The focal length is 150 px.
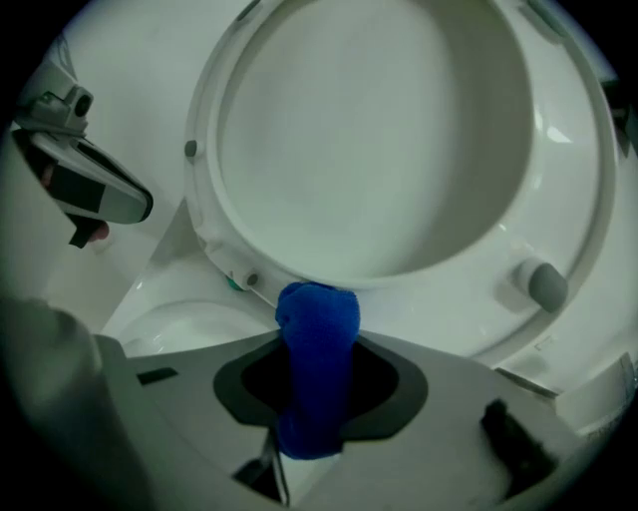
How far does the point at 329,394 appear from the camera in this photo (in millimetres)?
67

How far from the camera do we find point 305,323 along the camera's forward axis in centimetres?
8.3

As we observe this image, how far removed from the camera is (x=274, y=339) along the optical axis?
83mm
